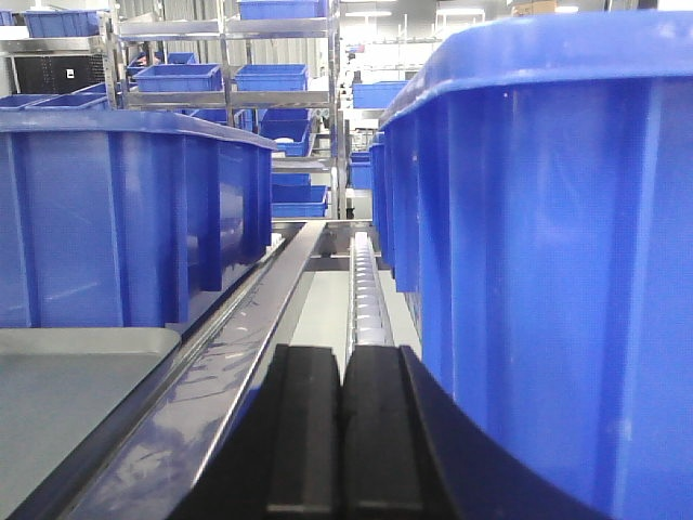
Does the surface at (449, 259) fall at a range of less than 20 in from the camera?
Yes.
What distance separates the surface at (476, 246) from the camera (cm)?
Approximately 18.7 cm.
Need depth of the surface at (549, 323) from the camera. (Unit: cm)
17.5 cm.
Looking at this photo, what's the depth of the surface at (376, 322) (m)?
Estimated at 0.440 m.
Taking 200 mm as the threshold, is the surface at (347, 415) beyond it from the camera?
No.
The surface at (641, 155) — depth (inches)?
Depth: 5.8 in.
